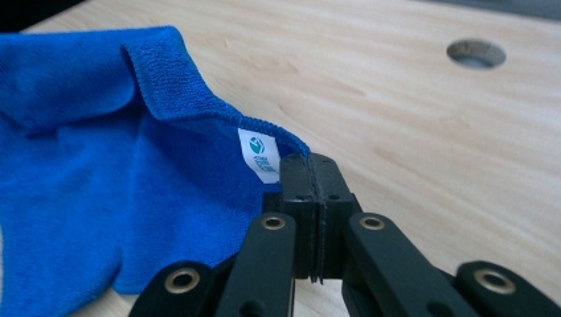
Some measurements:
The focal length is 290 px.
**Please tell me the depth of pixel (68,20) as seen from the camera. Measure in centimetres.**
roughly 43.1cm

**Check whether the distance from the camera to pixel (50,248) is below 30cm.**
yep

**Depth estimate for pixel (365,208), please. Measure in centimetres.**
roughly 18.7cm

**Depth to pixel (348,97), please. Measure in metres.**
roughly 0.253m

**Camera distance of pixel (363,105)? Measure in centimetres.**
roughly 24.5cm

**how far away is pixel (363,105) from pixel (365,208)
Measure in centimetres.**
roughly 9.9cm

